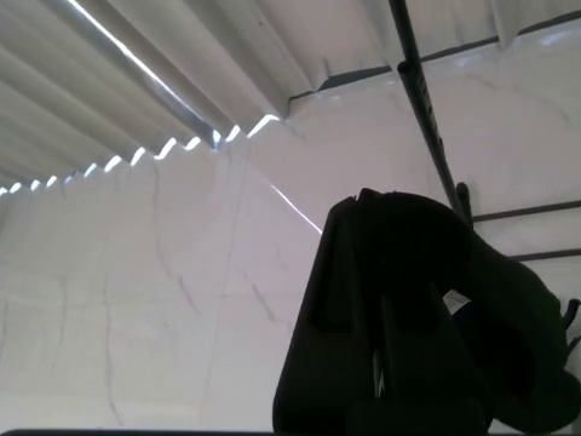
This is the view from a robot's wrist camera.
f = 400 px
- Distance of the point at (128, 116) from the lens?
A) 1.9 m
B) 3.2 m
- A
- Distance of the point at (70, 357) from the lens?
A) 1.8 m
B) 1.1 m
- A
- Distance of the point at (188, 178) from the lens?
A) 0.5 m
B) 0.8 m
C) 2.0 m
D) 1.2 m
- C
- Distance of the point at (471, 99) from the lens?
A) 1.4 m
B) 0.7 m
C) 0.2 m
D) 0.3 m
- A
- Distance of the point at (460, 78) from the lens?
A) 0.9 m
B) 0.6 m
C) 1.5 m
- C
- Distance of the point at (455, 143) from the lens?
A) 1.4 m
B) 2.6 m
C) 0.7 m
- A
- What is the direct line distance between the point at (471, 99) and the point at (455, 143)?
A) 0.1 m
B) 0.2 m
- B
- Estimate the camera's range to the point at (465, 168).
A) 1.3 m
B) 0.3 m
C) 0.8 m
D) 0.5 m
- A
